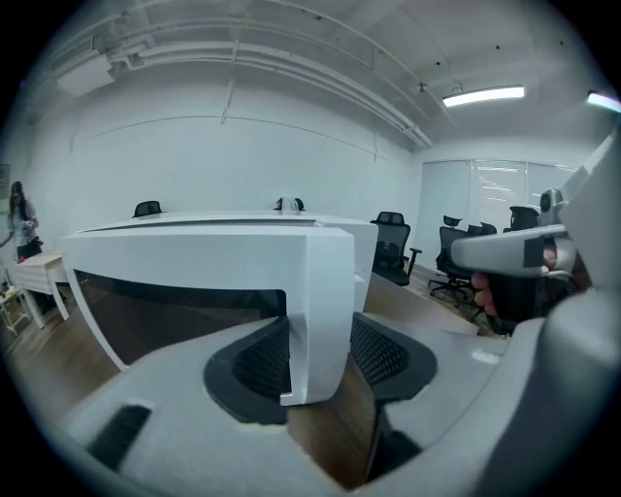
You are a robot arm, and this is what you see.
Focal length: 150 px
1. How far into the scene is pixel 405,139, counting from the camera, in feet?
8.6 ft.
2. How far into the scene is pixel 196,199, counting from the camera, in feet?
4.6 ft.
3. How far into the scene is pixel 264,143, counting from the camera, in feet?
5.1 ft.
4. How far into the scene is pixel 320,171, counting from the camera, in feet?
6.5 ft.
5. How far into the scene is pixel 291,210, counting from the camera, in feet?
5.9 ft.
